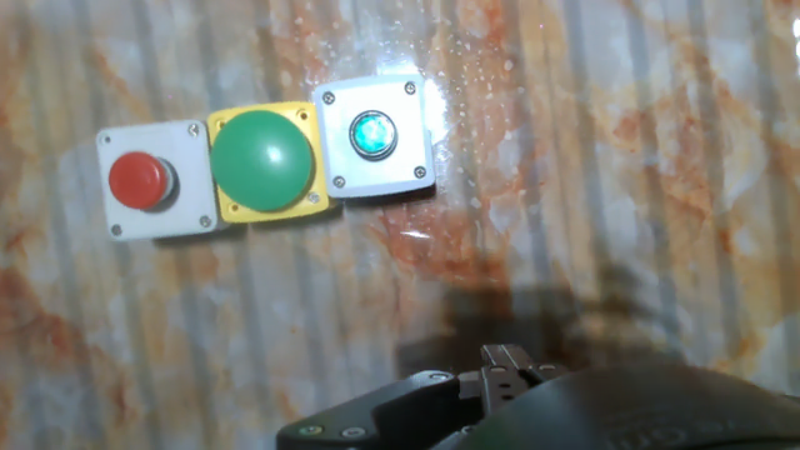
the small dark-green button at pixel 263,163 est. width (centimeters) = 6.2
